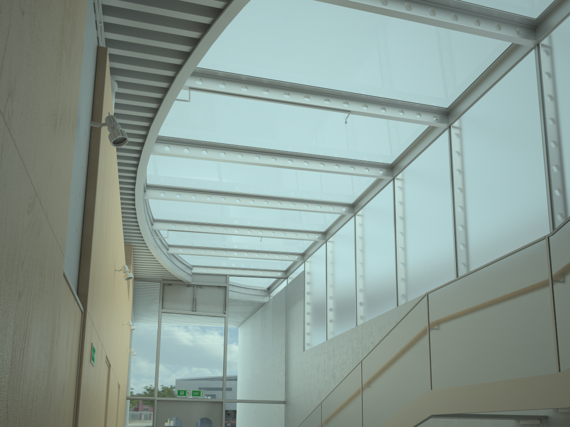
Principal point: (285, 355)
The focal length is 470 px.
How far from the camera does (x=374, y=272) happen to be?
31.1 ft

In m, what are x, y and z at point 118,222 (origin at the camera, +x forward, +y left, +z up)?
(5.96, 2.09, 1.67)

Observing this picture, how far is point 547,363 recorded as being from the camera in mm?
3377

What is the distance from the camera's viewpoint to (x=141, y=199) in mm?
8657

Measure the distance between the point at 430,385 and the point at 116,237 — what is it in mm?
4021

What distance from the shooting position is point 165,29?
15.9ft

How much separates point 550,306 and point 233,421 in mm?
11600

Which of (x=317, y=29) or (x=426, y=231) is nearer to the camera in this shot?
(x=317, y=29)

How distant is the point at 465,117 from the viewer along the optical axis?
697 centimetres

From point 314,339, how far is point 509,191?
710 cm

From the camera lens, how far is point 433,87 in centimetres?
674

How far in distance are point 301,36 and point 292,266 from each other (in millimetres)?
9217

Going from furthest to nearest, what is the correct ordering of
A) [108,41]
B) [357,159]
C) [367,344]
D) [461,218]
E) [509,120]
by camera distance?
[367,344] > [357,159] > [461,218] > [509,120] > [108,41]

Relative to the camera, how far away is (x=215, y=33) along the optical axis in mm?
4900

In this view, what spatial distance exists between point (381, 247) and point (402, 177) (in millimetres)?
1334

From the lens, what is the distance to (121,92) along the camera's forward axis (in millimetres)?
5780

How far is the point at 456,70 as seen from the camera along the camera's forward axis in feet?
21.0

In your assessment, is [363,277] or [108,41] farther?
[363,277]

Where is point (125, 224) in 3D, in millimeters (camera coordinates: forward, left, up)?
(10014, 3377, 2756)

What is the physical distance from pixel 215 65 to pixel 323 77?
1462 millimetres

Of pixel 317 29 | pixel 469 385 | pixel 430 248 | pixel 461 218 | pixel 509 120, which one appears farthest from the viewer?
pixel 430 248

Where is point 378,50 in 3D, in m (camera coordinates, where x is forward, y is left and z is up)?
(5.97, -1.18, 3.85)

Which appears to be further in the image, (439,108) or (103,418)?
(439,108)
